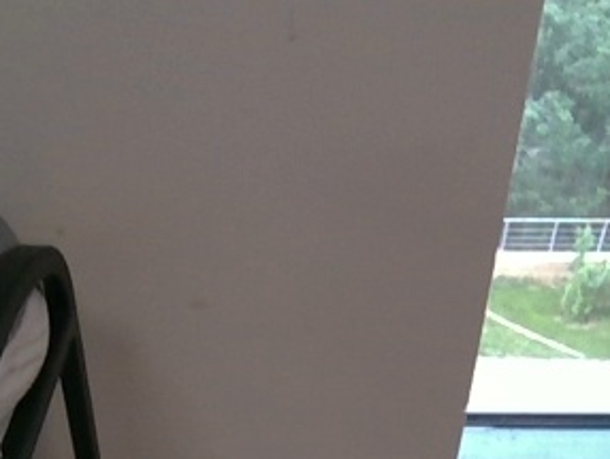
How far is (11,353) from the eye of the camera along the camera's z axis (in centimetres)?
35.9

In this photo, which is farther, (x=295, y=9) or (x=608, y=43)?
(x=608, y=43)

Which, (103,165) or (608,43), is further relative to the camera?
(608,43)

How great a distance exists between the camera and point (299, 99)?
0.447 meters

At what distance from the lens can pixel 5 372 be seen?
35.3cm

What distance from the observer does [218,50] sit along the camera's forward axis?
432 mm

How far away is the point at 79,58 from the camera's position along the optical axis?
429mm

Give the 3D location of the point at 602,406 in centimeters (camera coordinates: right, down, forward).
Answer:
(39.0, 23.3, 111.5)

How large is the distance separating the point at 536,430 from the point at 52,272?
0.854 metres

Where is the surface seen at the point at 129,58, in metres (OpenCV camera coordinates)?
(-0.087, -0.083, 0.431)

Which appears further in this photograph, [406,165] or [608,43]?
[608,43]

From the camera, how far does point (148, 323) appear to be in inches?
19.93

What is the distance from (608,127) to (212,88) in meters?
0.613

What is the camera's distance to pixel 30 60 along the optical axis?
1.405ft

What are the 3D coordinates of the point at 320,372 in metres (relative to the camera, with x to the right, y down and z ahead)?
(0.010, 0.091, 0.535)

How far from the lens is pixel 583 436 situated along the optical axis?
1098 mm

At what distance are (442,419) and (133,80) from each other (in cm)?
29.6

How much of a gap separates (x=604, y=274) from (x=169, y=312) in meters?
0.687

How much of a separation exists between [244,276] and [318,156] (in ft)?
0.278

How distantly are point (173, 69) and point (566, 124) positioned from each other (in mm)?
599

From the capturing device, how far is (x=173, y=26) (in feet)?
1.394
